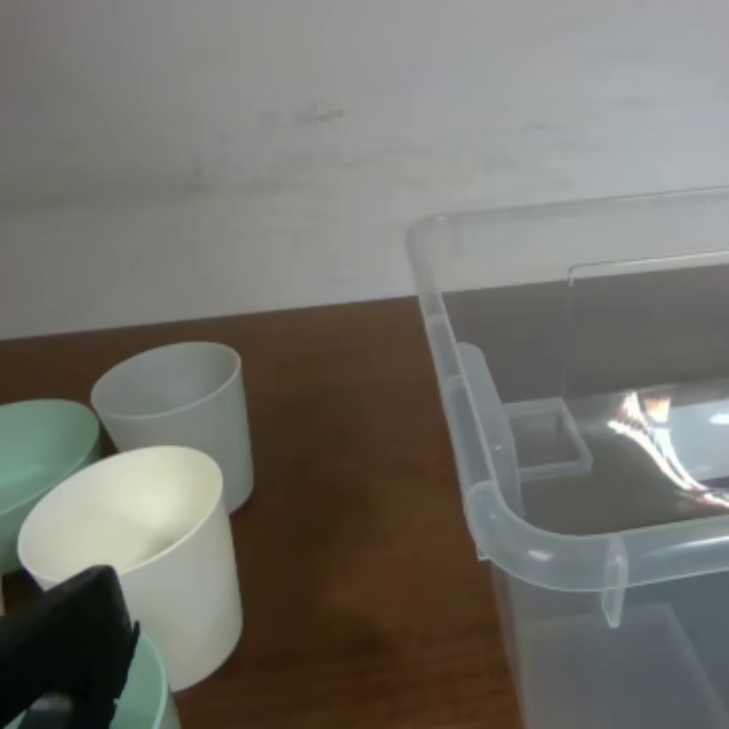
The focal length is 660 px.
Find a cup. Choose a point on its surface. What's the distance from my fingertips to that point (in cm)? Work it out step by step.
Where the fingertips would meet: pixel (443, 598), depth ≈ 9.5 cm
Cup: pixel (189, 412), depth ≈ 32.4 cm
Forward = object depth − fingertip depth = 32.4 − 9.5 = 22.9 cm
Right of the fingertips ≈ -12.8 cm
Down from the fingertips ≈ -1.1 cm
Total distance = √(forward² + right² + down²) = √(22.9² + (-12.8)² + (-1.1)²) = 26.3 cm
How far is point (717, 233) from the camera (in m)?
0.401
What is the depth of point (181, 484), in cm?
29.0
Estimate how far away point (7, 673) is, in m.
0.069
